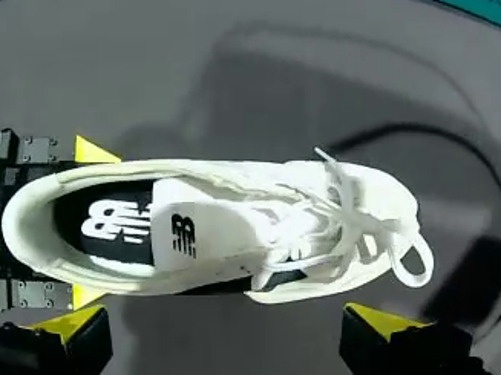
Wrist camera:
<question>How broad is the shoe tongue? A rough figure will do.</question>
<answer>4cm</answer>
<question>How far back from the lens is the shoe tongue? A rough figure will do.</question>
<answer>17cm</answer>
